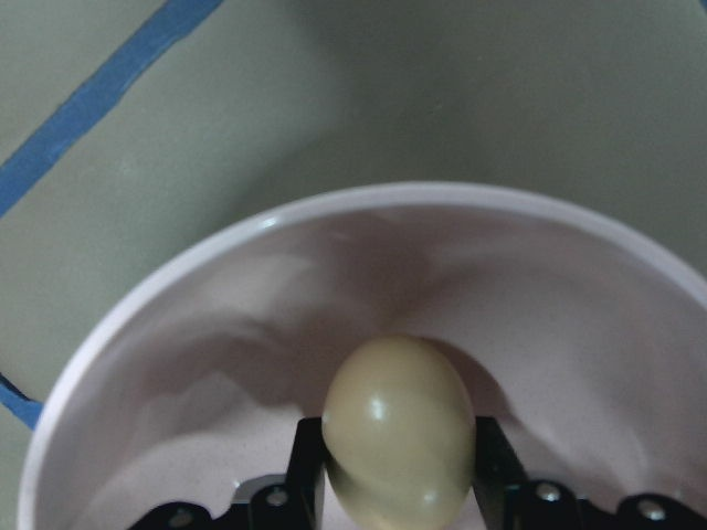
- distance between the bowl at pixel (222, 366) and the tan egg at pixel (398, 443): 2.3 inches
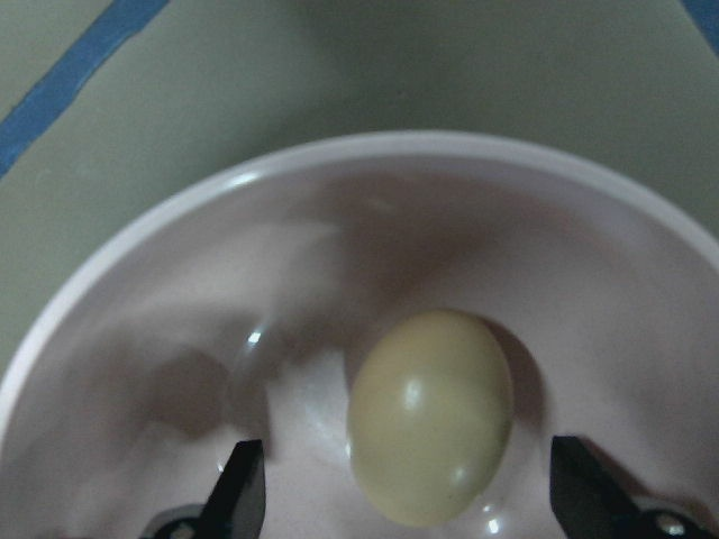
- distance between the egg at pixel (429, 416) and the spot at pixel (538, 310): 1.9 inches
